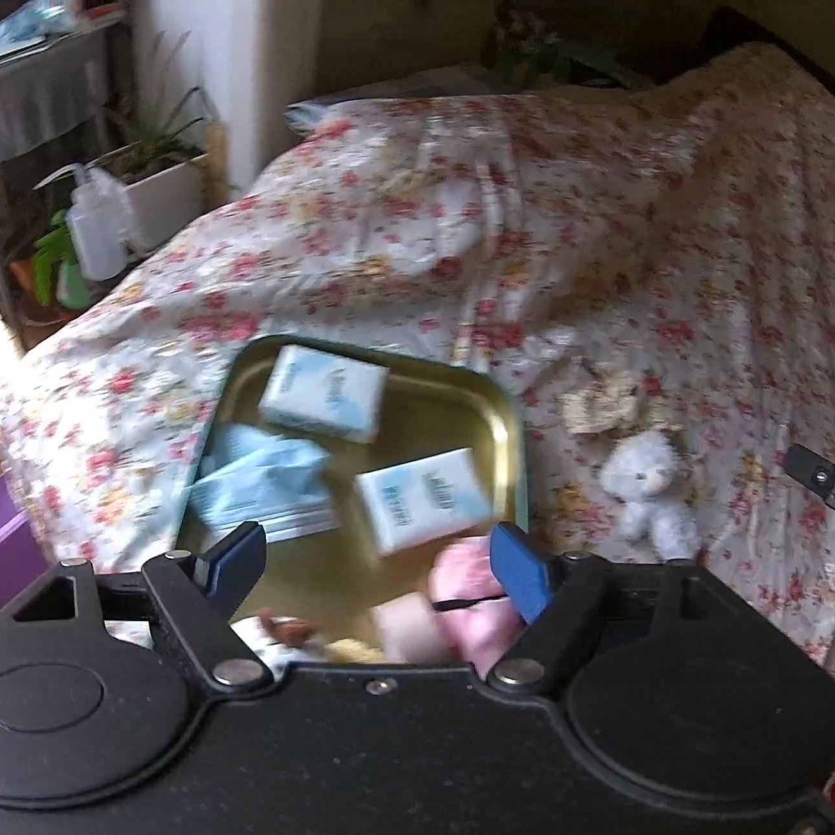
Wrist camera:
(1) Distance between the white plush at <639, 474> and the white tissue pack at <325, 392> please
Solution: 22.0 cm
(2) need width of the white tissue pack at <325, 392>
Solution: 7.1 cm
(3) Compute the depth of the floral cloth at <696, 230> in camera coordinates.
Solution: 47.9 cm
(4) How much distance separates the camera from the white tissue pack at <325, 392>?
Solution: 29.7 cm
